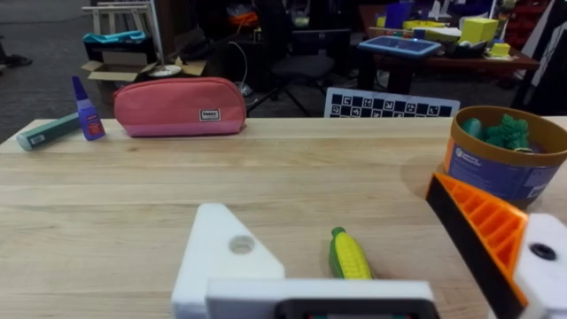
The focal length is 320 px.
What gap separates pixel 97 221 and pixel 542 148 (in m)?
0.60

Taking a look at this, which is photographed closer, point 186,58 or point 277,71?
point 277,71

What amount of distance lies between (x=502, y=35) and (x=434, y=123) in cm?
130.6

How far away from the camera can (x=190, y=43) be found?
3.18 m

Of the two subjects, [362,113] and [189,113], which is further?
[362,113]

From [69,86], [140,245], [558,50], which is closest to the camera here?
[140,245]

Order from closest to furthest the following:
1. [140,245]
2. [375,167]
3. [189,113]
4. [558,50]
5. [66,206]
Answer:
1. [140,245]
2. [66,206]
3. [375,167]
4. [189,113]
5. [558,50]

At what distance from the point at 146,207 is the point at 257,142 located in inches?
9.00

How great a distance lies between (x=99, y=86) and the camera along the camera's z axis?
306.1 centimetres

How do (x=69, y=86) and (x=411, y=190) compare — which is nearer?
(x=411, y=190)

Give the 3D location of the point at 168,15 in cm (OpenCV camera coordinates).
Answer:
(-111.9, -146.9, 321.9)

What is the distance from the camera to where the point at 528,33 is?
3.44 m

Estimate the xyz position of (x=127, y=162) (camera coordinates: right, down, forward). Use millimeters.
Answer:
(-253, 0, 532)

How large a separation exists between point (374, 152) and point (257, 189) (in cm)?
22.1

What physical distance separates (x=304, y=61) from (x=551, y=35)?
5.518 feet

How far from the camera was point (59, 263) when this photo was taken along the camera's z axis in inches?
14.15

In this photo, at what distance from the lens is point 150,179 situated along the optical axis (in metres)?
0.49

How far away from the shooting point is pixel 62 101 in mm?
3050

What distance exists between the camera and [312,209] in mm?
437

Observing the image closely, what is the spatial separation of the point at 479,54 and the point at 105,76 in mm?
2820

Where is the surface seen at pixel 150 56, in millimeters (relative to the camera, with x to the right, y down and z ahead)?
(-1245, -1014, 3072)

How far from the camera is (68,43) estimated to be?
4.73 meters

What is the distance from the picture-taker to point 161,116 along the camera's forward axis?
577 mm
